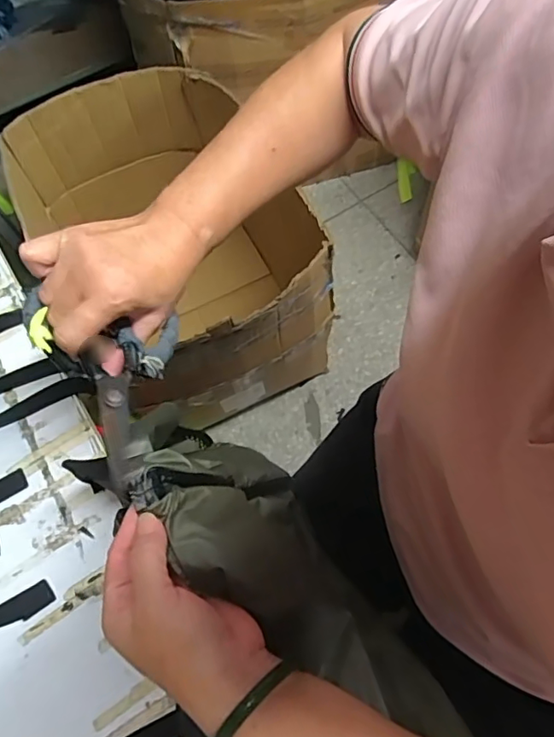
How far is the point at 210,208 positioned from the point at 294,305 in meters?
0.52

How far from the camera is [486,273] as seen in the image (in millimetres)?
270

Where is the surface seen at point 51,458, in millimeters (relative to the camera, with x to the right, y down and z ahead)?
(-214, 85, 506)

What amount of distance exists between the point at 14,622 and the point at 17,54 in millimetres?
1638

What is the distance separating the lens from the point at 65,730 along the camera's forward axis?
0.42 meters

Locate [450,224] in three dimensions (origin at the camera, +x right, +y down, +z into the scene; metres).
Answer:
(0.101, -0.084, 0.303)

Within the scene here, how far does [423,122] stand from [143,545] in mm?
303

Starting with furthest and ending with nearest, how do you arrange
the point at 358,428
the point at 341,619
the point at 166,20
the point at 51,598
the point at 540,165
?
the point at 166,20, the point at 358,428, the point at 51,598, the point at 341,619, the point at 540,165

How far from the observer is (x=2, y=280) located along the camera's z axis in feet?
1.90

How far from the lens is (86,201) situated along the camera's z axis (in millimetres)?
1199

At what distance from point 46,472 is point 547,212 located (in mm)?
463

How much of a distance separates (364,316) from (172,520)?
1.09 metres

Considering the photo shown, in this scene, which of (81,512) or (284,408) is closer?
(81,512)

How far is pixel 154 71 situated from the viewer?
101.4 cm

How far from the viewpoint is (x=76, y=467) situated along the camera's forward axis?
0.41m

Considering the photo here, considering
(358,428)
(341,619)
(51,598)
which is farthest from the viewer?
(358,428)

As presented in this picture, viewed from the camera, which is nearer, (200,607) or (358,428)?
(200,607)

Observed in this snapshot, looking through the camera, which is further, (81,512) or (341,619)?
(81,512)

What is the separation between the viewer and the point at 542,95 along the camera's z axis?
23.9 cm

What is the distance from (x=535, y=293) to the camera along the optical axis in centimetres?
25.6

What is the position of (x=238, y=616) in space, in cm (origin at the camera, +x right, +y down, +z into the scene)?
(-2.4, 15.3, 33.1)

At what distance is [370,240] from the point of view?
145.3cm

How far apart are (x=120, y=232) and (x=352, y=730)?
33.2 centimetres
